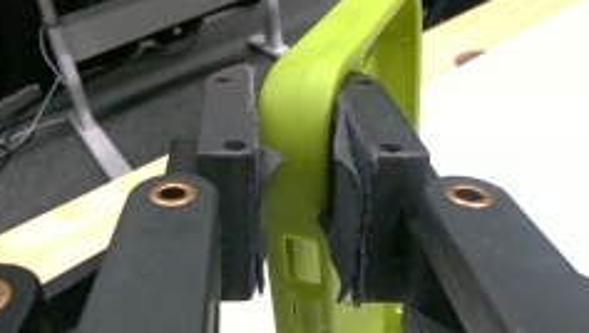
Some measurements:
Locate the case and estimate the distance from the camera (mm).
x=319, y=145, 101 mm

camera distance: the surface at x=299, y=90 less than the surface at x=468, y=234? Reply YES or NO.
NO

